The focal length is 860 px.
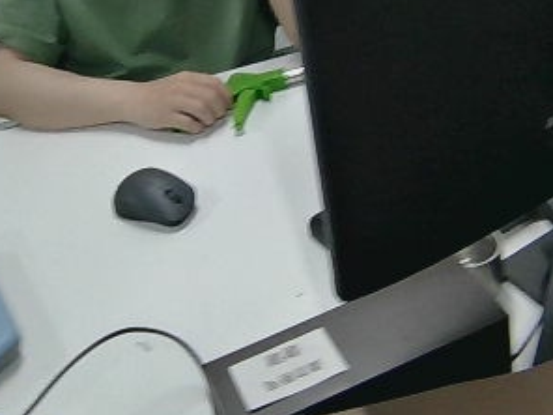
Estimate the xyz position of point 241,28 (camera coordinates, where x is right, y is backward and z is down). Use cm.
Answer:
(-5.2, -129.1, -26.9)

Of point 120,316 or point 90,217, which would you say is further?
point 90,217

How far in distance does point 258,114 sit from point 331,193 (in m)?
0.56

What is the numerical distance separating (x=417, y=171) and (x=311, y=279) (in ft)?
0.94

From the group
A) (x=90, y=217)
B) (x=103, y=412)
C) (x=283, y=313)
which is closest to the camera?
(x=103, y=412)

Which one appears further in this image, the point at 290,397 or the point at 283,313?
the point at 283,313

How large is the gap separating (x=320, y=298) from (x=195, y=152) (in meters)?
0.32

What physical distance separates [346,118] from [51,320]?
0.46 meters

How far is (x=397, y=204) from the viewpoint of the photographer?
600 mm

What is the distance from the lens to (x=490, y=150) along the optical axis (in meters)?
0.62

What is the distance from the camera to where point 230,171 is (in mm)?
1022

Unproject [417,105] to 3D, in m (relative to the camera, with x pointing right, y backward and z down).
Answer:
(0.090, -0.557, -0.065)

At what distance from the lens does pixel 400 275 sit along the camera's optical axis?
644mm

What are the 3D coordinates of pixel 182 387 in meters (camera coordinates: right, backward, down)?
(-0.083, -0.761, 0.158)

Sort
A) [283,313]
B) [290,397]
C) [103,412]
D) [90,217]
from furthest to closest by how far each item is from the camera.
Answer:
1. [90,217]
2. [283,313]
3. [103,412]
4. [290,397]

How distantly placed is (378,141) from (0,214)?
2.009ft

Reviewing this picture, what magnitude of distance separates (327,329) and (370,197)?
16.2 cm

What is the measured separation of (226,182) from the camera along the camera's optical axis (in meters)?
1.00

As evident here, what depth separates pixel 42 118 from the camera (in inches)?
45.31

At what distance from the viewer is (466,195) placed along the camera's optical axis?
0.63 meters

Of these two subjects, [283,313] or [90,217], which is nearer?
[283,313]

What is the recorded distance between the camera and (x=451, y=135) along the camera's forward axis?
587 millimetres

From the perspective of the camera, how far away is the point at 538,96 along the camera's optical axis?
0.61 meters
